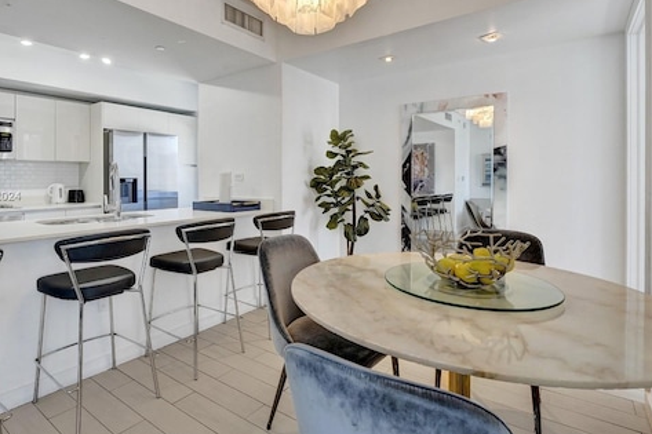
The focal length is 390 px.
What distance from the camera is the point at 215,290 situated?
3306mm

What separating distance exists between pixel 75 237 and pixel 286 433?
145 centimetres

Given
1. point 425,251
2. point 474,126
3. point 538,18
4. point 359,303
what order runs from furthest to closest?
point 474,126 → point 538,18 → point 425,251 → point 359,303

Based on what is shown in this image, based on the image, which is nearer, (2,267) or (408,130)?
(2,267)

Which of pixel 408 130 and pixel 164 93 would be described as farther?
pixel 164 93

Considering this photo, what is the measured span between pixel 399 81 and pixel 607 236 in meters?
2.29

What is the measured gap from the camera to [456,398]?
24.1 inches

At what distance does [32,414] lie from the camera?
1.97m

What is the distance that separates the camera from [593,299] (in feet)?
4.83

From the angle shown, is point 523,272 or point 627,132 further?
point 627,132

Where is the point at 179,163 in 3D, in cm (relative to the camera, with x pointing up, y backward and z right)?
(75, -524, -205)

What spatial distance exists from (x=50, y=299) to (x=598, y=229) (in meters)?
3.96

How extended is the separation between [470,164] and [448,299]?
2.70 metres

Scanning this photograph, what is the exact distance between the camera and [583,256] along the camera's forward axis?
344cm

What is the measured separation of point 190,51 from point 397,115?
2.21 meters

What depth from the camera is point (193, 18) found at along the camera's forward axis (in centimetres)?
269

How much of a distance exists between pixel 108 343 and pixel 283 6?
2.32 metres

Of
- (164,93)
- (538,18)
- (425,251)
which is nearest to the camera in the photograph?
(425,251)

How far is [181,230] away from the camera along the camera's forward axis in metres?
2.34

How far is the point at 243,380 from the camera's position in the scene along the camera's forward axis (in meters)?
2.41

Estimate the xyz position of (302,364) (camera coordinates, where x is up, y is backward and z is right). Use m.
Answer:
(-0.27, -0.73, -0.05)

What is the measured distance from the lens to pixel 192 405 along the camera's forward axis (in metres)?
2.12

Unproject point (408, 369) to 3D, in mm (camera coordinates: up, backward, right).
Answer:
(-964, -2625, 504)
